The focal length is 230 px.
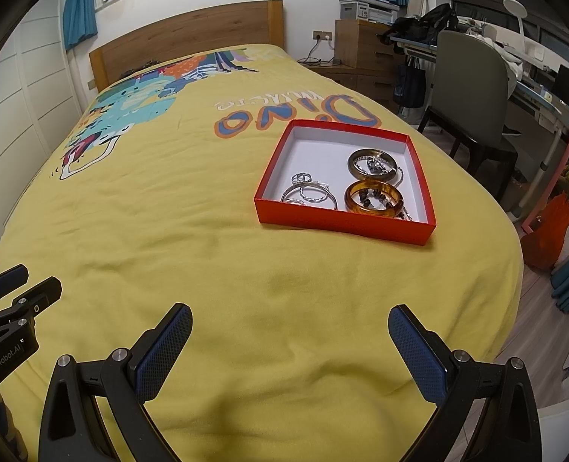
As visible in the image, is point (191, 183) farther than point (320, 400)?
Yes

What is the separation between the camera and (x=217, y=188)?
0.31 m

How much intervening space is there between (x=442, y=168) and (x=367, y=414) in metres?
0.39

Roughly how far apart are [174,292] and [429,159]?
0.44 meters

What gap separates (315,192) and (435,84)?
1.01 meters

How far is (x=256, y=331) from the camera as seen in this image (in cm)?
17.9

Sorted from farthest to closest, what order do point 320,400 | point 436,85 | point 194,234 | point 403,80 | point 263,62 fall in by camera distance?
1. point 403,80
2. point 263,62
3. point 436,85
4. point 194,234
5. point 320,400

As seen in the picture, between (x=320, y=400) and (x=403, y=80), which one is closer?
(x=320, y=400)

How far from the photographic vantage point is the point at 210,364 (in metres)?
0.16

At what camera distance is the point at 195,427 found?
0.12 metres

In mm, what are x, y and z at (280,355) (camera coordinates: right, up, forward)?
(-4, -97, 163)

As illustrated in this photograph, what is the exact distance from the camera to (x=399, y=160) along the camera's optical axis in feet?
1.12

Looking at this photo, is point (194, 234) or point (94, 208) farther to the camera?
point (94, 208)

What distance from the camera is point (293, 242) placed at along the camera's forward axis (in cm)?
24.3

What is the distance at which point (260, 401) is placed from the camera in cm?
13.5

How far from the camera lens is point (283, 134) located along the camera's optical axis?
0.34m

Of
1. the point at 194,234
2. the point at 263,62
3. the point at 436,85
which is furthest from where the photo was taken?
the point at 263,62

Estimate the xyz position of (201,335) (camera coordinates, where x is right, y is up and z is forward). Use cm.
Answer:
(-7.2, -8.9, 17.7)

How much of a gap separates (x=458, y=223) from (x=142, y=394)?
0.35 m

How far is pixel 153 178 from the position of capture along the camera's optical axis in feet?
1.11

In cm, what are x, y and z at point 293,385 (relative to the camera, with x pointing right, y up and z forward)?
(0.6, -11.4, 14.4)

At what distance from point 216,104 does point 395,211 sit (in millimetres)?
546

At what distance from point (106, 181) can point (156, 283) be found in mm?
303
